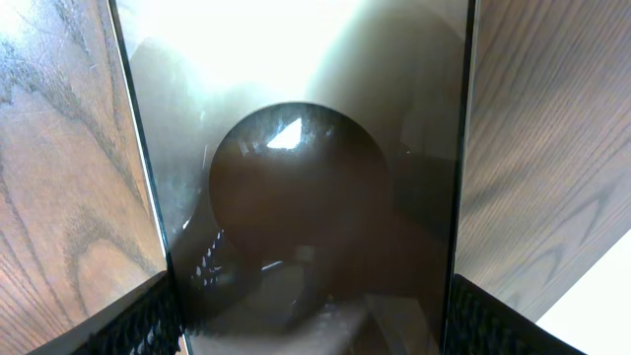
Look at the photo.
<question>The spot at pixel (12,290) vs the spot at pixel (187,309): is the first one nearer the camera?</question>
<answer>No.</answer>
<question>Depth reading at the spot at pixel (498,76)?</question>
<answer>8.2in.</answer>
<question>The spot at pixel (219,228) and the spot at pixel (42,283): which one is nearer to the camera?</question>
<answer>The spot at pixel (219,228).</answer>
